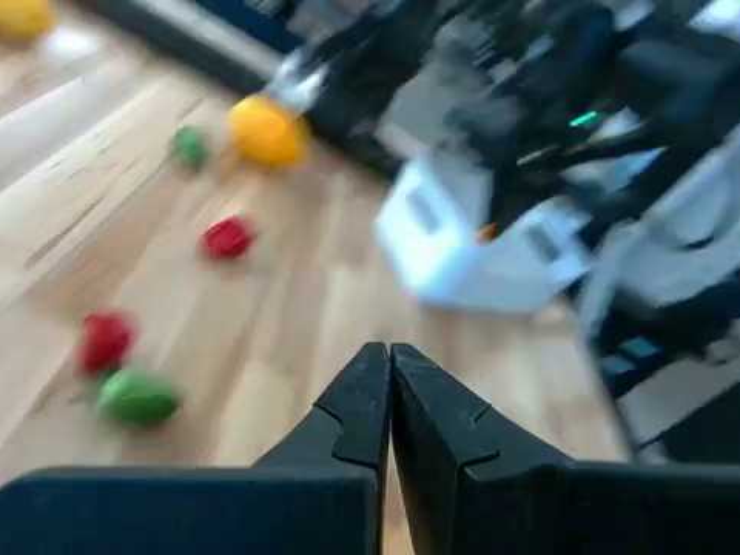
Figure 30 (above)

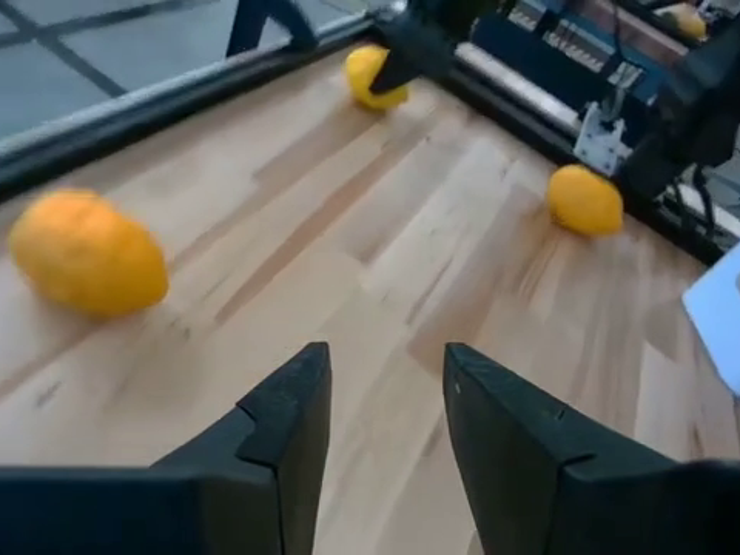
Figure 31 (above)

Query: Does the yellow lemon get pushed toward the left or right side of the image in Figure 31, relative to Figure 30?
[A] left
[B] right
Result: [B] right
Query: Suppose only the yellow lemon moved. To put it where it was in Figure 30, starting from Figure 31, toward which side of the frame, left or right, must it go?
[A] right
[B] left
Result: [B] left
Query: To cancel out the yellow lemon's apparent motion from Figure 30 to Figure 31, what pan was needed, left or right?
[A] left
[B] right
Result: [B] right
